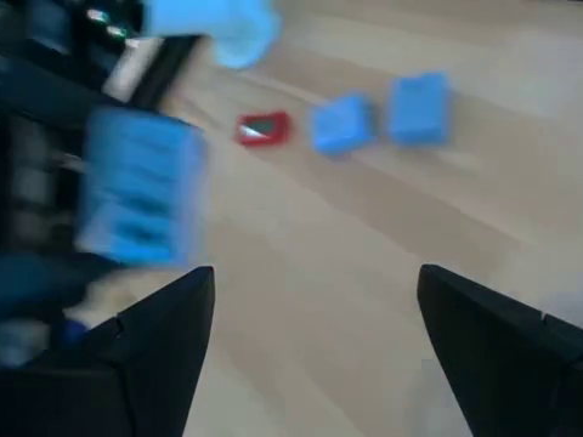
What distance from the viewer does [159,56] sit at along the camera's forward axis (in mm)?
630

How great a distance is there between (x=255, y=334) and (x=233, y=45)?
381 millimetres

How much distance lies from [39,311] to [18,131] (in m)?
0.076

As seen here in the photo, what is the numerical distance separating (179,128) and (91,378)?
10.1cm

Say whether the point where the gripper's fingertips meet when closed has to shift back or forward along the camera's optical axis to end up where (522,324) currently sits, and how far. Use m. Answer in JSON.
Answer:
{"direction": "back", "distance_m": 0.038}

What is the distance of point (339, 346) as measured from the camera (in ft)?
1.120

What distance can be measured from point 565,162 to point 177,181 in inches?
11.33

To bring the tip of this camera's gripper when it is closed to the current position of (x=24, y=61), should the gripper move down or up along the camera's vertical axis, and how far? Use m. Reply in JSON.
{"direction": "up", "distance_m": 0.078}

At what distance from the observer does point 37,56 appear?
0.160 m

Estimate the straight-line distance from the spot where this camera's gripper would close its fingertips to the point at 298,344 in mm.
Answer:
272

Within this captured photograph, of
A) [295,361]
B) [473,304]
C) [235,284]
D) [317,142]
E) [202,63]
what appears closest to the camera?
[473,304]

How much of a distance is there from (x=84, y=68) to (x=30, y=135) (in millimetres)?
43

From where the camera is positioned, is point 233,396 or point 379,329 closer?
point 379,329

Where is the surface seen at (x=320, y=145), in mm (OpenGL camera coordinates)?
(28, 72, -386)

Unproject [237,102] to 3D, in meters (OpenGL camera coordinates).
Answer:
(-0.071, 0.152, -0.515)

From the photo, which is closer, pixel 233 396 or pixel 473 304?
pixel 473 304

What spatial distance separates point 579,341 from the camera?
65 millimetres

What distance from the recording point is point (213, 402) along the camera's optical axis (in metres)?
0.395

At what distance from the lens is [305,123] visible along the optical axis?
0.439 metres

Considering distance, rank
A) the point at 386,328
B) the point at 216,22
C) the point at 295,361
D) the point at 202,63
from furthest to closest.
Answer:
the point at 202,63
the point at 216,22
the point at 295,361
the point at 386,328

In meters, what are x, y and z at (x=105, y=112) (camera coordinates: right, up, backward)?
(-0.072, 0.041, -0.151)

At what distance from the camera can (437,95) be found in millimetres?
331

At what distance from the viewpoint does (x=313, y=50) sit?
18.29 inches

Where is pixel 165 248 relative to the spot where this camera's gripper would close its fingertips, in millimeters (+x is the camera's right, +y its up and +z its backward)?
(-48, 9, -14)

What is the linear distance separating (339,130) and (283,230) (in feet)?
0.379

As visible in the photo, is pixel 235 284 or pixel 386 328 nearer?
pixel 386 328

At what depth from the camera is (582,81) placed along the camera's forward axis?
0.298 meters
